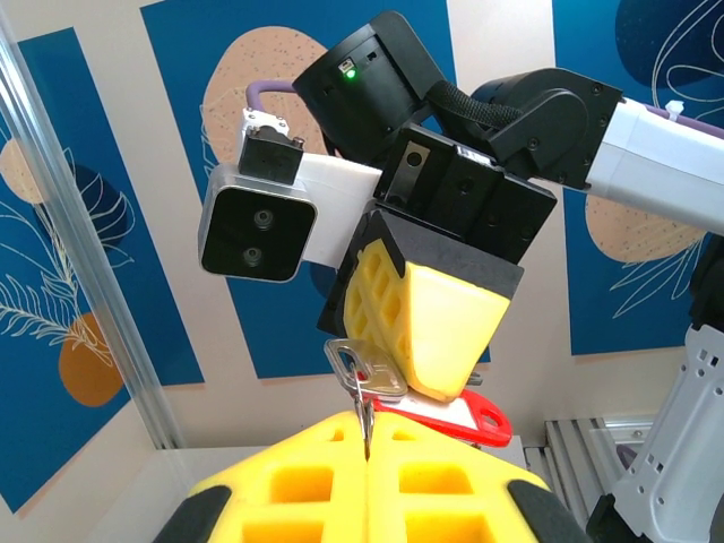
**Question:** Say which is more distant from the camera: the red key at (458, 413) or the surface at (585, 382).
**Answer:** the surface at (585, 382)

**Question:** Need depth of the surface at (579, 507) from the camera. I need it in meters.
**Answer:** roughly 0.598 meters

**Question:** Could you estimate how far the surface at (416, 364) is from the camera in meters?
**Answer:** roughly 0.125 meters

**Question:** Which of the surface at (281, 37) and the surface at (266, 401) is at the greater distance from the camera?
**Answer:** the surface at (266, 401)

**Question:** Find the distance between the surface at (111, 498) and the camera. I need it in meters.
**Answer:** roughly 0.775 meters

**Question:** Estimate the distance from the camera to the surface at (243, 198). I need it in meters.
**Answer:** roughly 0.170 meters

